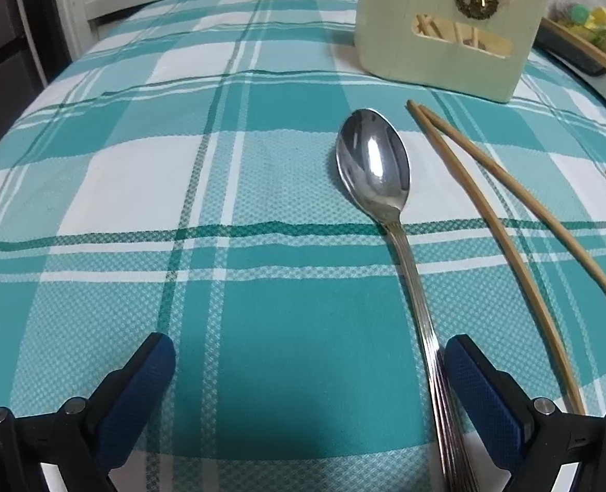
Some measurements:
**Question:** Distance from the point at 356,476 to the teal plaid tablecloth near 157,193?
A. 15.7 centimetres
B. 28.4 centimetres
C. 8.7 centimetres
**Answer:** A.

**Question:** How far does the camera sit from the steel spoon near 377,173?
A. 9.9 centimetres
B. 14.7 centimetres
**Answer:** B.

**Question:** What's the depth of the cream utensil holder near 447,23 in this frame?
A. 19.1 centimetres
B. 2.6 centimetres
C. 5.0 centimetres
D. 9.8 centimetres
**Answer:** A.

